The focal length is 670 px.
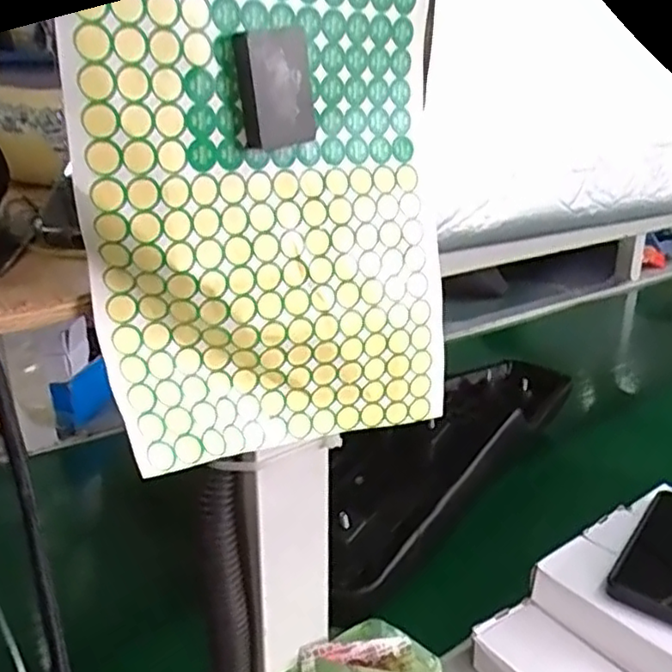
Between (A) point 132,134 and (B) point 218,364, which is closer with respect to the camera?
(A) point 132,134

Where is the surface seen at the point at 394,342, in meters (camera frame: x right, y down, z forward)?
(0.026, 0.003, 0.291)

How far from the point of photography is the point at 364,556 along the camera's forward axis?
1.829 feet

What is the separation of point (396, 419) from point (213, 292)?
0.351 ft

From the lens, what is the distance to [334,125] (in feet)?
0.876

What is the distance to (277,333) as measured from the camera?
267mm

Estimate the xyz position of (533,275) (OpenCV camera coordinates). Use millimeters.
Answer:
(467, -144, 1584)

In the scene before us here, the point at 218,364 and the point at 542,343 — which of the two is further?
the point at 542,343

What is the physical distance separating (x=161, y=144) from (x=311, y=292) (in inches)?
3.20

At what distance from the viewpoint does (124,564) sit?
0.943 meters

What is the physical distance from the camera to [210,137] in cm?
23.4

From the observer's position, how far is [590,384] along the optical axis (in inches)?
72.06

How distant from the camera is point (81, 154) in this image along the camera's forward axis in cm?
21.2

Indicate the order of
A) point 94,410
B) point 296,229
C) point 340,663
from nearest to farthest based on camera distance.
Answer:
point 296,229 < point 340,663 < point 94,410

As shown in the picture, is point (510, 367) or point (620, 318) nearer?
point (510, 367)

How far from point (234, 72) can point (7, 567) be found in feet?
2.421

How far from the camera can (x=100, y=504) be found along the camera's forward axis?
2.946ft

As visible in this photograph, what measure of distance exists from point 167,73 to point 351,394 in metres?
0.148

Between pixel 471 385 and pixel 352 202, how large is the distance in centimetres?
65.0

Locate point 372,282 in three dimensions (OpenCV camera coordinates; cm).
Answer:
(1.5, -2.3, 28.1)

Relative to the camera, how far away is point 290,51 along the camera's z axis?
0.239m

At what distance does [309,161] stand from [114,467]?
2.379 feet

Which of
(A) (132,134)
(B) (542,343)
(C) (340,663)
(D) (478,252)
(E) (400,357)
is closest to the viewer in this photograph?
(A) (132,134)
